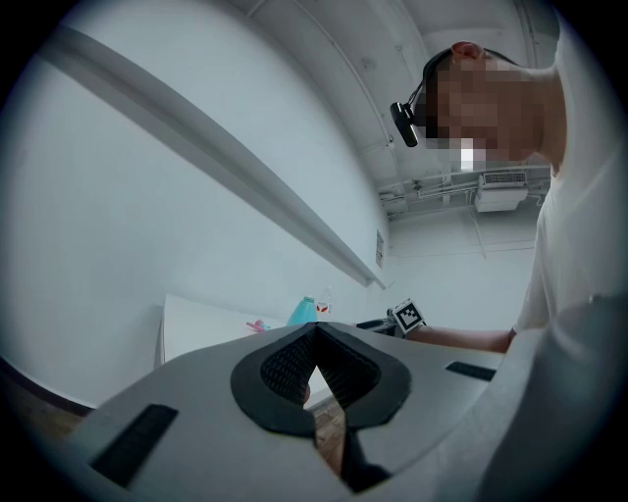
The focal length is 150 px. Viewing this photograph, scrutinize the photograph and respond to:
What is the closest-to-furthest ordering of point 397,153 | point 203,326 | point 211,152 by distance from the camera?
point 203,326 < point 211,152 < point 397,153

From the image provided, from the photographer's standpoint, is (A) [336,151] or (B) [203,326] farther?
(A) [336,151]

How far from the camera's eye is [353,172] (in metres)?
1.664

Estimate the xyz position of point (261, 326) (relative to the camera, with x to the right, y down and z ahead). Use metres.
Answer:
(-0.173, 0.252, 0.445)

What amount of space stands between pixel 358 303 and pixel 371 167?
2088 mm

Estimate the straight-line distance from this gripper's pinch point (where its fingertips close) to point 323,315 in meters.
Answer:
0.574

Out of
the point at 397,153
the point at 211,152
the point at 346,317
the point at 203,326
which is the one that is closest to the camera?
the point at 203,326

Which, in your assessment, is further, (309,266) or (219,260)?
(309,266)

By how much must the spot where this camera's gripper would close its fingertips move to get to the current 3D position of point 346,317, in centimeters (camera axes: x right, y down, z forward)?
(36.9, 71.2, 147.5)

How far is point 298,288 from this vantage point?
1.058 meters

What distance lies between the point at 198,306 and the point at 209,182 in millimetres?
590

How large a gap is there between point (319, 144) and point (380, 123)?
3.581 feet

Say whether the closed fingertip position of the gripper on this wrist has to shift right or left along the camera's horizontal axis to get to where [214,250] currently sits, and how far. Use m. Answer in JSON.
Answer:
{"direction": "left", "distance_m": 0.491}

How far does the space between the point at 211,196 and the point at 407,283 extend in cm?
289.4

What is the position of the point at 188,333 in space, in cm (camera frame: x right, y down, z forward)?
(-24.6, 16.5, 21.7)

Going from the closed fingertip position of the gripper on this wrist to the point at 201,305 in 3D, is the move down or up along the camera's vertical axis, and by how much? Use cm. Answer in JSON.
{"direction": "down", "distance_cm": 17.8}

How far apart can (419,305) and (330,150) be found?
259.9cm

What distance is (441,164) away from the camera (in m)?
1.698

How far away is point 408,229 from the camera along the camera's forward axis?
270.7 cm

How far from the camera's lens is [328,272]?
1365 millimetres

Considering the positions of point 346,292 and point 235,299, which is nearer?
point 235,299

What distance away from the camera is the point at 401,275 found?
8.075 ft

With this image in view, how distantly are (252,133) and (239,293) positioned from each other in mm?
866

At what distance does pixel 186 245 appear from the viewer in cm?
54.2

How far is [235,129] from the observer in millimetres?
563

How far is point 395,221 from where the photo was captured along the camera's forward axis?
9.628ft

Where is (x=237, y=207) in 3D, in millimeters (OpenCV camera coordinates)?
(-418, -237, 747)
